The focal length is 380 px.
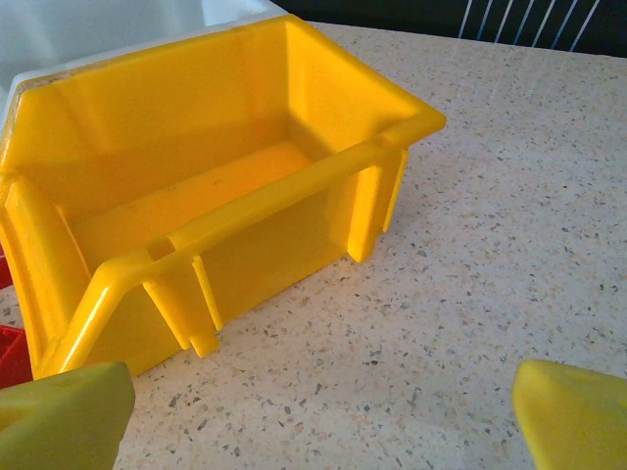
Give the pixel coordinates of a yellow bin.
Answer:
(225, 195)

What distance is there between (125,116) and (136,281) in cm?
11.5

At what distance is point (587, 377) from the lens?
78 mm

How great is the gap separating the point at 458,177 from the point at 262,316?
0.158m

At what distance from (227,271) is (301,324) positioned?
0.190 feet

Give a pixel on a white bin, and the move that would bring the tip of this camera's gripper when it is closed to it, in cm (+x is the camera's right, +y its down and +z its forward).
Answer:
(87, 30), offset (-15.4, -17.5, 16.2)

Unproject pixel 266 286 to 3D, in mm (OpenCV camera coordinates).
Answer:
(-22, 21, 174)

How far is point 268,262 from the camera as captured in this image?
15.8 cm

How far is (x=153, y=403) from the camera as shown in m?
0.159

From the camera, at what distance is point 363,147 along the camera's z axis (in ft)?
0.471

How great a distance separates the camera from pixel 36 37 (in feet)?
0.788

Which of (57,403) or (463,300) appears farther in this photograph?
(463,300)

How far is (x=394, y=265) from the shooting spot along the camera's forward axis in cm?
20.6

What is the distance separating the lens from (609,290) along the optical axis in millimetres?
199

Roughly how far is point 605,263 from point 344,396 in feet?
0.540

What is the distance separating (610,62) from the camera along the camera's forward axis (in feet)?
1.174

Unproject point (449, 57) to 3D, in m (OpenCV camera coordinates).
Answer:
(0.125, -0.170, 0.355)

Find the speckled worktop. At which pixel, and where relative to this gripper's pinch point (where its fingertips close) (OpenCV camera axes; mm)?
(470, 225), offset (90, -42, 132)

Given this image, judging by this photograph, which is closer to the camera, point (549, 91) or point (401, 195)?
point (401, 195)

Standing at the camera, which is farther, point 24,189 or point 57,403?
point 24,189
